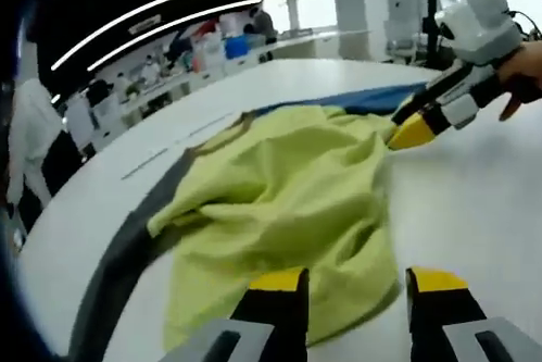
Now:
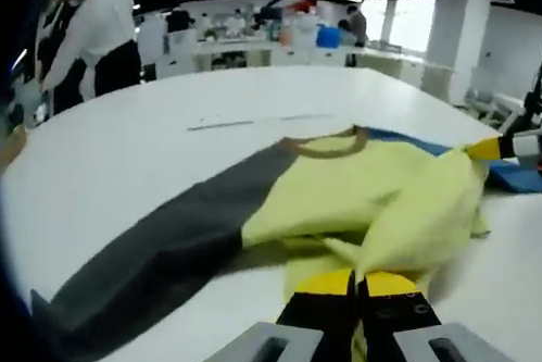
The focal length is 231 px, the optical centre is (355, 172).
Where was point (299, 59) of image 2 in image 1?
[214, 78]
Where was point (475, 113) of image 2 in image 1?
[401, 62]
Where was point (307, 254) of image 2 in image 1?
[196, 227]
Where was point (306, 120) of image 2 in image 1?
[207, 127]
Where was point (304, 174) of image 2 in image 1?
[200, 169]
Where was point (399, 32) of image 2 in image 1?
[305, 15]
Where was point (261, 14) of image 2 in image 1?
[171, 51]
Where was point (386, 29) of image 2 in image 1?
[293, 17]
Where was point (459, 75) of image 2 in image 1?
[375, 33]
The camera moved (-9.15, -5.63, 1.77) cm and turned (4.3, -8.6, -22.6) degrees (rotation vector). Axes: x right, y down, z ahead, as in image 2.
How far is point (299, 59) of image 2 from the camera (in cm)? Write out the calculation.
Match in image 1: (214, 78)
Lens distortion: too large to triangulate
Depth by eye ≈ 204.7 cm
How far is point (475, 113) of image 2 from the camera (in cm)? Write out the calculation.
Match in image 1: (401, 62)
Lens distortion: too large to triangulate
Depth by eye ≈ 291.3 cm
